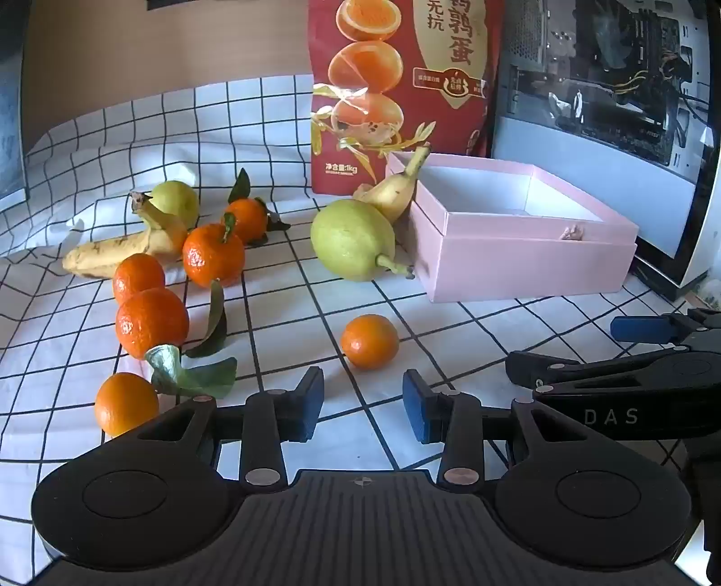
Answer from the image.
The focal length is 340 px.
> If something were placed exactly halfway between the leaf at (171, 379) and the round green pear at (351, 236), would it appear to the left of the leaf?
no
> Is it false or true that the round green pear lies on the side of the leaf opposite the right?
false
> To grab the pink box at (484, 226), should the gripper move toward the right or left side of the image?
right
